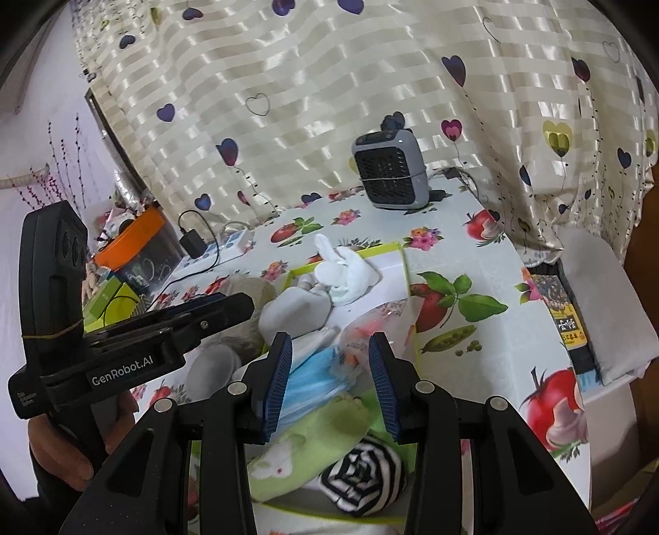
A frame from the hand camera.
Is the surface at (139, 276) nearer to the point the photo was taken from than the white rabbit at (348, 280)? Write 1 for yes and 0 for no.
0
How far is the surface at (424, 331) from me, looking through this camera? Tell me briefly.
9.1 inches or so.
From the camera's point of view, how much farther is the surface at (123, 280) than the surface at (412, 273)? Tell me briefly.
Estimated 12.2 inches.
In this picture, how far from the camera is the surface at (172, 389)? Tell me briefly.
Its depth is about 12.2 inches.
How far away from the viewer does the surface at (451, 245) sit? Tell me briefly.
11.8 inches or so.
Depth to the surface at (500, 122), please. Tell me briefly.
That's 11.6 inches.
